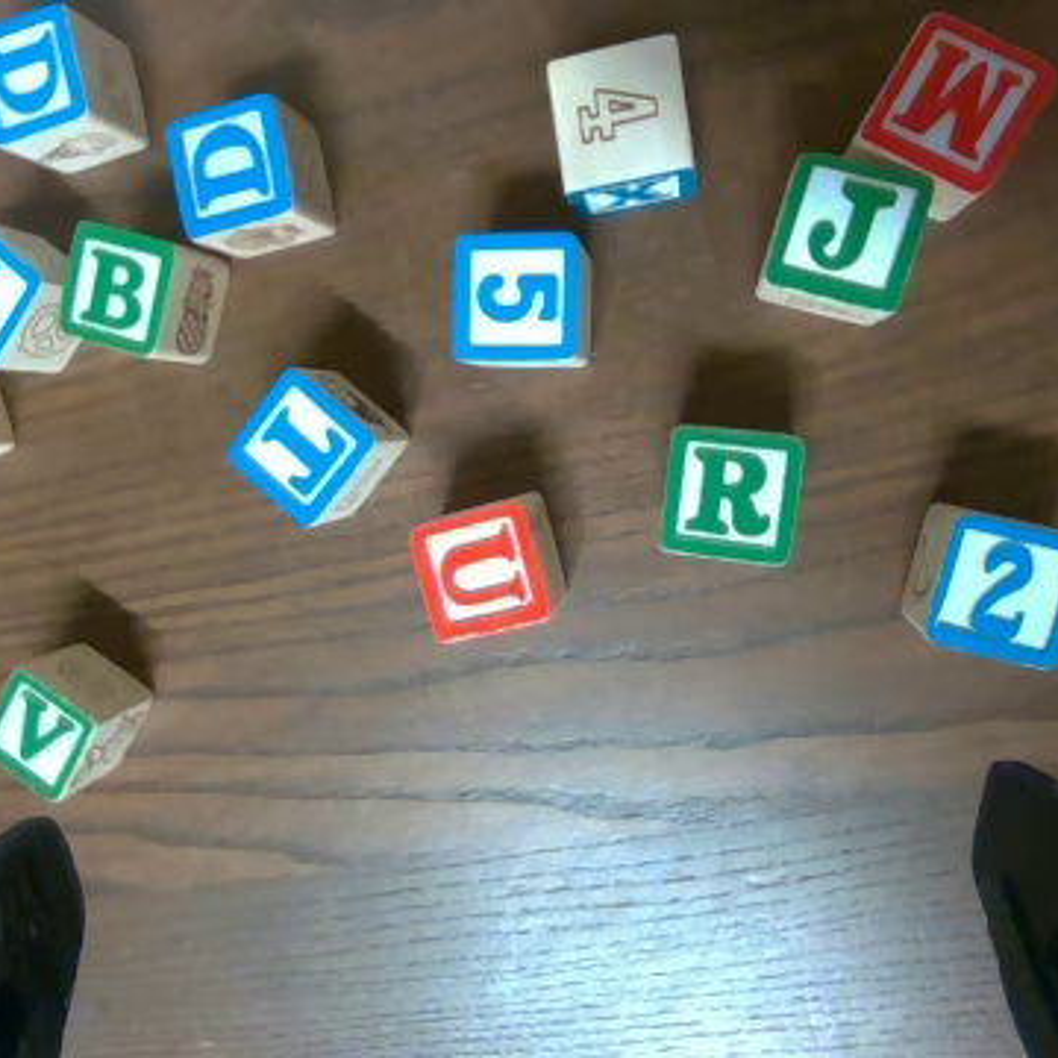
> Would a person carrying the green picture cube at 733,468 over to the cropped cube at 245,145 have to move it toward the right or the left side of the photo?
left
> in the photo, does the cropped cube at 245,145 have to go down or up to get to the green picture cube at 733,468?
down
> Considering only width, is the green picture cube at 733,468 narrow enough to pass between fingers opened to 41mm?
Yes
